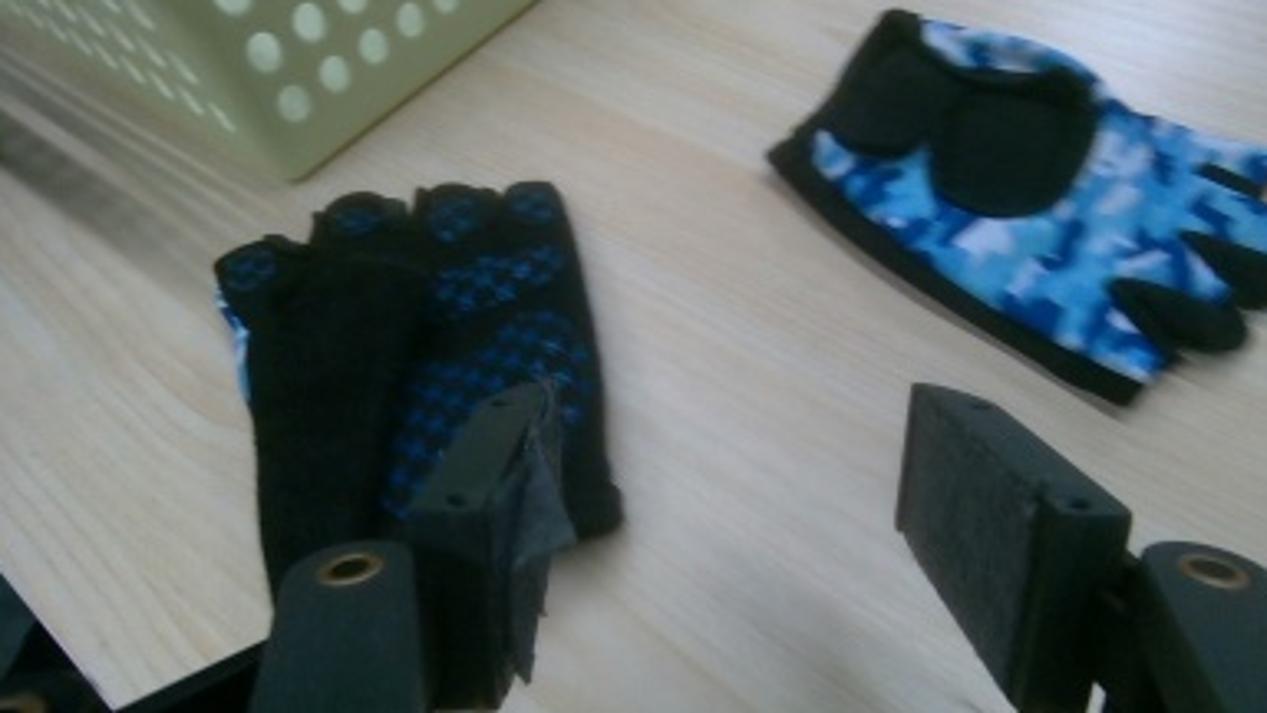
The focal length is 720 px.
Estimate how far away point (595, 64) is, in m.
0.235
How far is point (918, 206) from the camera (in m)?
0.176
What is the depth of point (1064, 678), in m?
0.072
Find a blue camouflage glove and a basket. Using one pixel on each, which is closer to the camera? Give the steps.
Blue camouflage glove: pixel (1060, 212), depth ≈ 16.8 cm
Basket: pixel (275, 67), depth ≈ 18.9 cm
Depths: 16.8 < 18.9
Closer to the camera: blue camouflage glove
